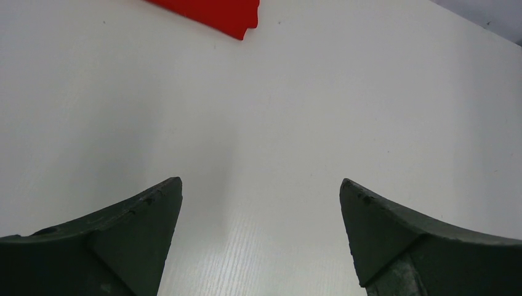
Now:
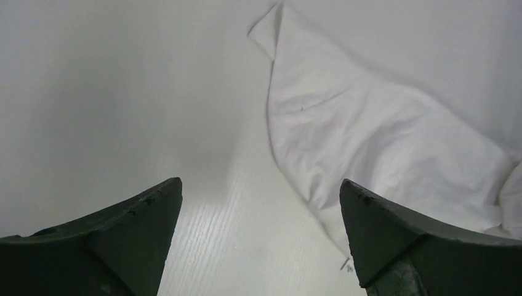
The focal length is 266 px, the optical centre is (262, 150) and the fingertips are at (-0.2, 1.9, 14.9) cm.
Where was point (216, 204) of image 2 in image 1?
[224, 254]
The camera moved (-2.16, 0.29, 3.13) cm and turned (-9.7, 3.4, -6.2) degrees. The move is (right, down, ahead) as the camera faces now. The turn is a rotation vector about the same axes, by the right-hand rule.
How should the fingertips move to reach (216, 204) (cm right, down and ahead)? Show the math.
In image 1: (224, 254)
Lens distortion: small, but the parallax is too slight for a reliable depth
Estimated depth ≈ 27.5 cm
Right of the camera = (x - centre x) * depth / focal length = (216 - 262) * 27.5 / 266 = -4.8 cm
Down from the camera = (y - centre y) * depth / focal length = (204 - 150) * 27.5 / 266 = 5.6 cm
Offset = (right, down, depth) - fingertips = (-4.8, 5.6, 27.5) - (-0.2, 1.9, 14.9) = (-4.6, 3.7, 12.6) cm
Between the fingers? no
